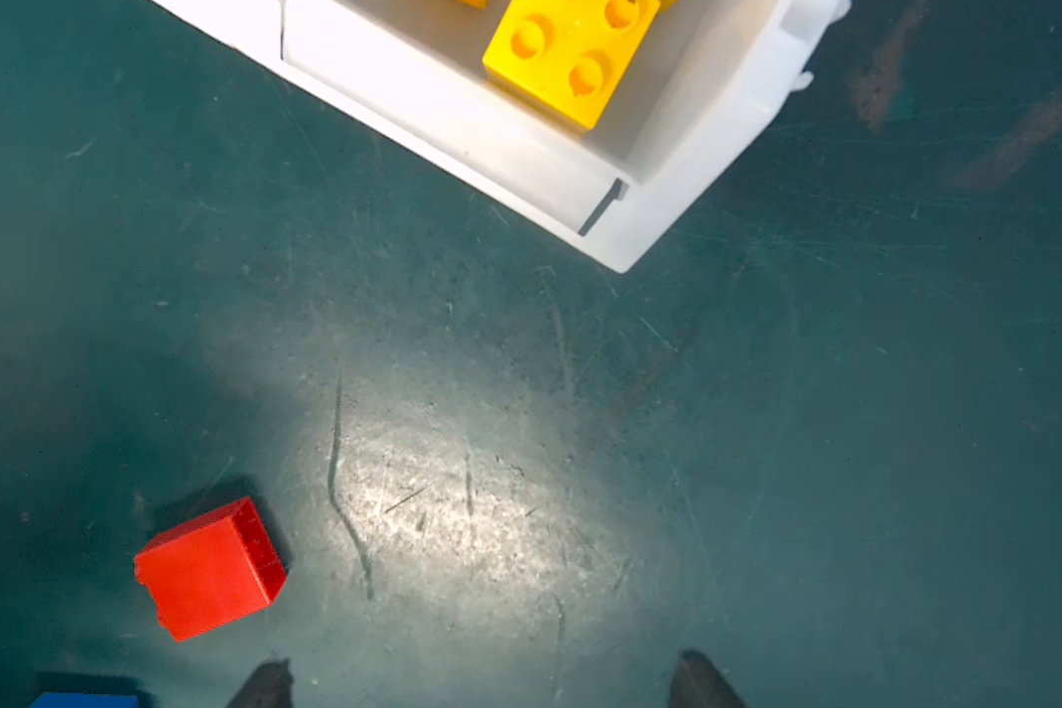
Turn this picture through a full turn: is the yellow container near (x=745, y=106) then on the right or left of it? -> Right
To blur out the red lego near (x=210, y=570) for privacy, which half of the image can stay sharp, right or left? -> Right
